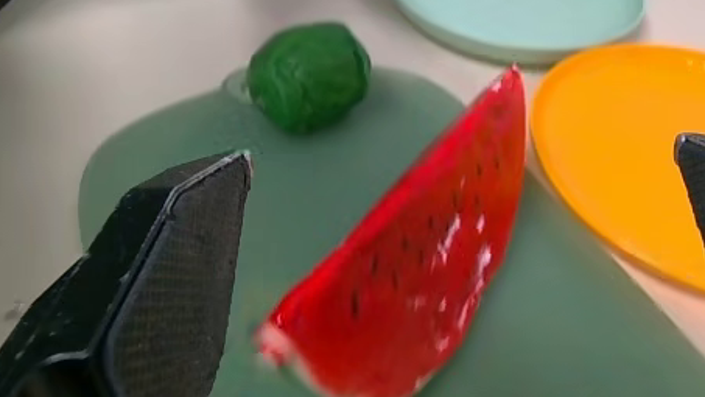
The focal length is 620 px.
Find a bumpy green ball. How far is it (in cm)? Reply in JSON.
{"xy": [310, 73], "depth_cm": 30.8}
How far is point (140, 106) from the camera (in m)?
0.344
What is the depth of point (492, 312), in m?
0.262
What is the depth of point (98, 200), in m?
0.292
